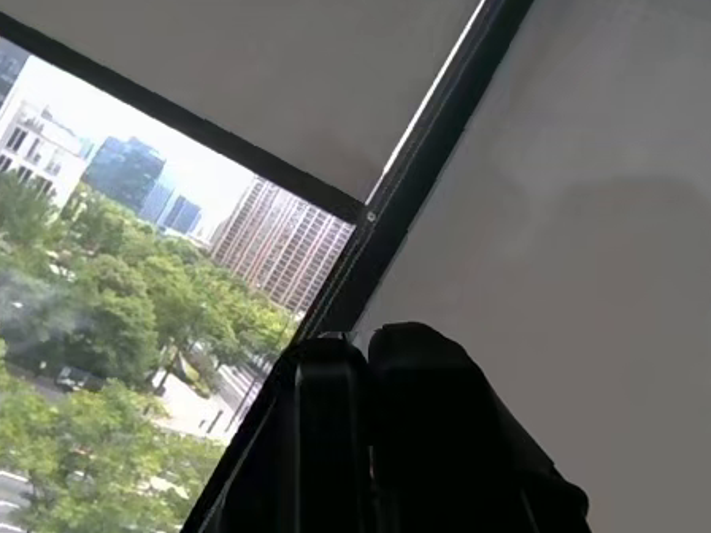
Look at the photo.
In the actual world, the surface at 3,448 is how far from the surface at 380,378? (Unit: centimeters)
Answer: ~95 cm
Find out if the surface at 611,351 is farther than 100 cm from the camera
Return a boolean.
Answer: false
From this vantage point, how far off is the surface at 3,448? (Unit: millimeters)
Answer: ~846 mm
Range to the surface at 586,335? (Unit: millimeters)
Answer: ~636 mm
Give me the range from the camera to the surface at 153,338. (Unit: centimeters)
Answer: ~84 cm
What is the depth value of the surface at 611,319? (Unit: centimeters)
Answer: ~64 cm
